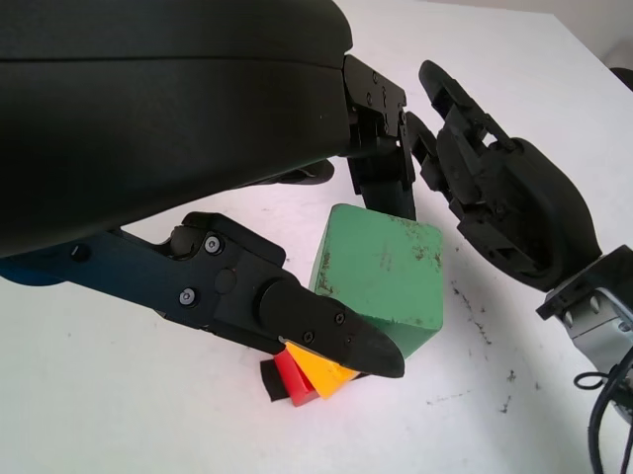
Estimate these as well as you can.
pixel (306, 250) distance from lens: 327 mm
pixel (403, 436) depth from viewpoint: 272 mm
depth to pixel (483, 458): 278 mm
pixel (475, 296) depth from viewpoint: 356 mm
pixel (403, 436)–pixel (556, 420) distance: 138 mm
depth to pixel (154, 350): 265 mm
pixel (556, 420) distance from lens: 309 mm
